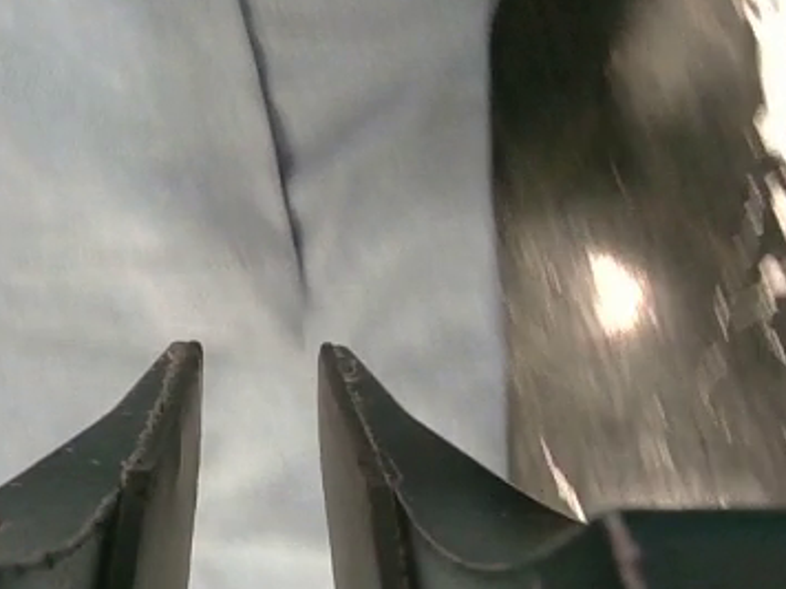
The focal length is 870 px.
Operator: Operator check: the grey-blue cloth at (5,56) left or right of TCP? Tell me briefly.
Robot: Left.
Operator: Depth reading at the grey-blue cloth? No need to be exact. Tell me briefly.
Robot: Around 20 cm.
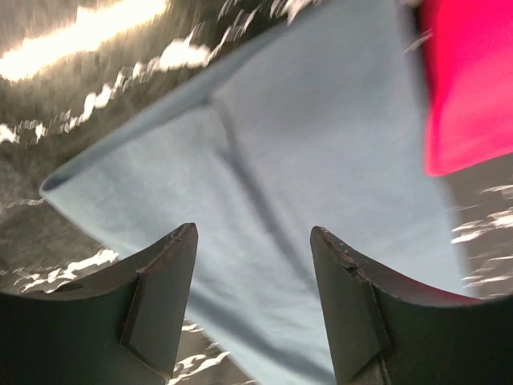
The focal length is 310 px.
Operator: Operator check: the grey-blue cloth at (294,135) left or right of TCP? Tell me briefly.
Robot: Right.
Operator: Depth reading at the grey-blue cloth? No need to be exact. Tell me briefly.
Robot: Around 21 cm.
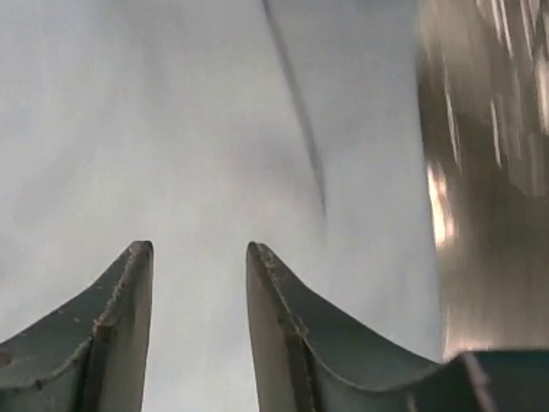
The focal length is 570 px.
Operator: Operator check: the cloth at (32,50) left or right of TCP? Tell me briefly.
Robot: Left.
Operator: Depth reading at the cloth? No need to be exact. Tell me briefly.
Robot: Around 23 cm.
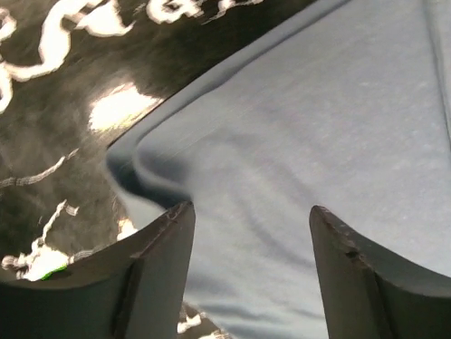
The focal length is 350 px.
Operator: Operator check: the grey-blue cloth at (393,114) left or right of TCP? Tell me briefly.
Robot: Right.
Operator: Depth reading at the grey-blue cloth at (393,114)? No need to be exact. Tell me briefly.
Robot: Around 23 cm.
